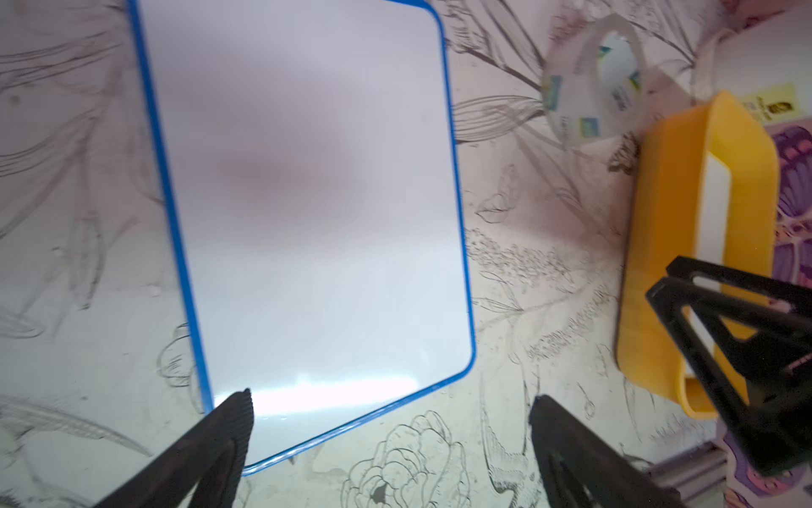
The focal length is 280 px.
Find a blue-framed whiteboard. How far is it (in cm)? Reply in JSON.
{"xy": [300, 96], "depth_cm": 19.7}
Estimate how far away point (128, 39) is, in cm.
15.7
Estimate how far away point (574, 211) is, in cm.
33.0
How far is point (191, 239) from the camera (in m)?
0.173
